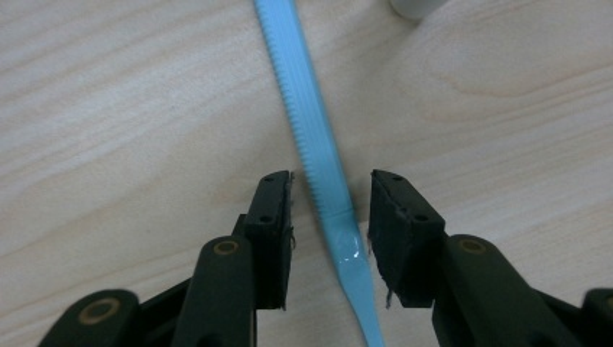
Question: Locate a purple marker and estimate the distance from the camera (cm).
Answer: not in view

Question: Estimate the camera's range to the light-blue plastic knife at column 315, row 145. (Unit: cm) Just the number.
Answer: 11.0

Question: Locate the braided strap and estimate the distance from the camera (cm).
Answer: no braided strap in view

